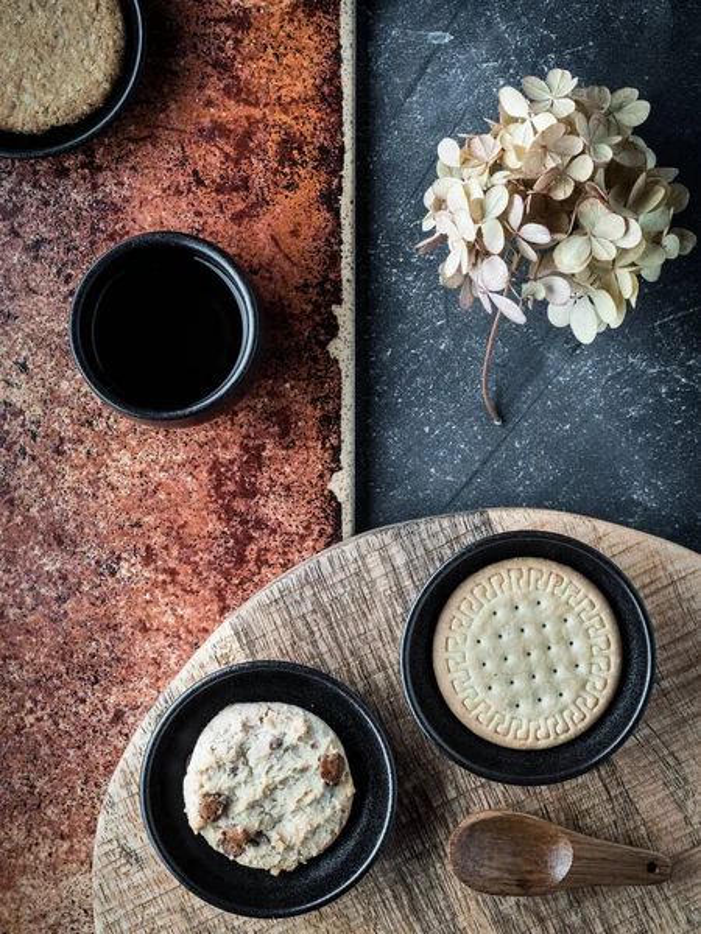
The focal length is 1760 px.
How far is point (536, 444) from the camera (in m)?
0.653
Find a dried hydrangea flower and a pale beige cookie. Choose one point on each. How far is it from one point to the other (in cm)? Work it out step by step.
Dried hydrangea flower: pixel (555, 209), depth ≈ 58.8 cm
Pale beige cookie: pixel (527, 653), depth ≈ 60.5 cm
Offset across the image ≈ 15.1 cm
Depth offset = 60.5 - 58.8 = 1.7 cm
Total distance = √(offset across the image² + depth offset²) = √(15.1² + 1.7²) = 15.2 cm
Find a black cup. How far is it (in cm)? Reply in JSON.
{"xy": [167, 330], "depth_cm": 63.1}
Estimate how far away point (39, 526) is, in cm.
65.8
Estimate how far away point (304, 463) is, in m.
0.654
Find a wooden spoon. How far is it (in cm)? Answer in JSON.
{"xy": [544, 856], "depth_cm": 59.8}
